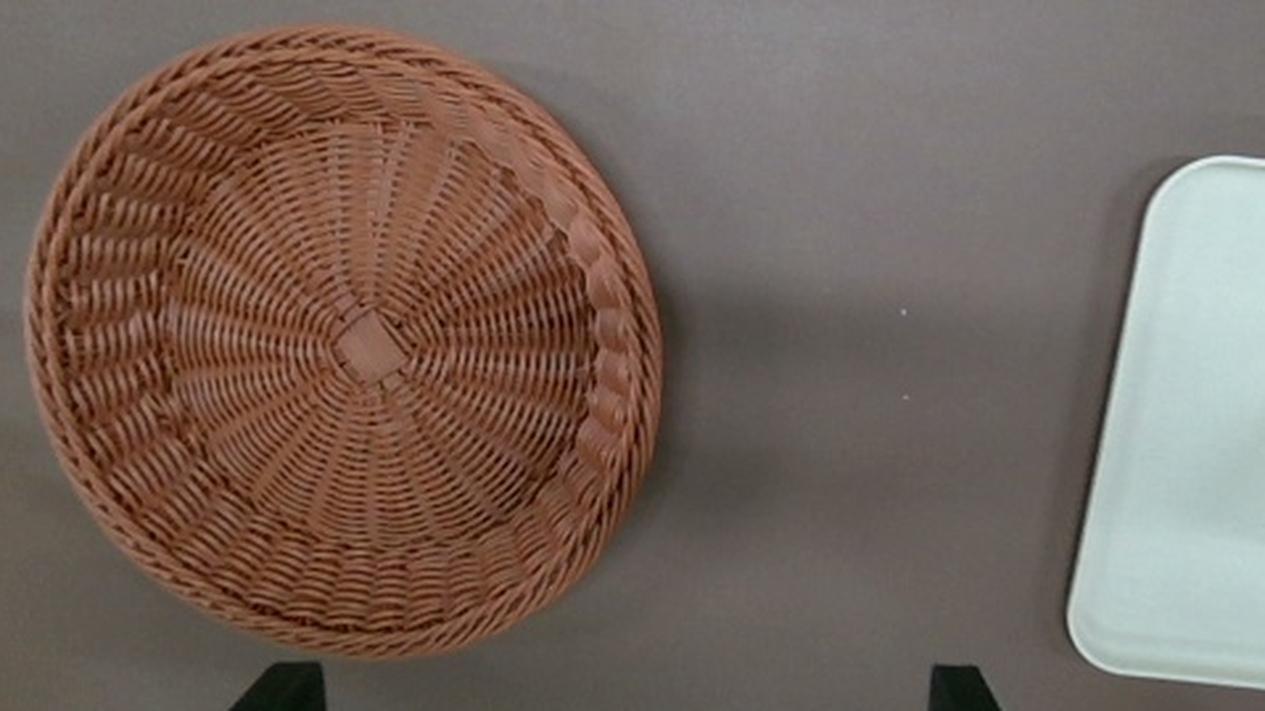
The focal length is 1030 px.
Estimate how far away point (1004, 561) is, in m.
0.53
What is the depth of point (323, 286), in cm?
49.8
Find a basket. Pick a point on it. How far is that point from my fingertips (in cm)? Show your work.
Where the fingertips would meet: at (636, 680), depth ≈ 16.3 cm
Basket: at (344, 318), depth ≈ 50.0 cm
Ahead = object depth - fingertip depth = 50.0 - 16.3 = 33.7 cm
Right of the fingertips ≈ -16.8 cm
Down from the fingertips ≈ -6.9 cm
Total distance = √(ahead² + right² + down²) = √(33.7² + (-16.8)² + (-6.9)²) = 38.3 cm
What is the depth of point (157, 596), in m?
0.56
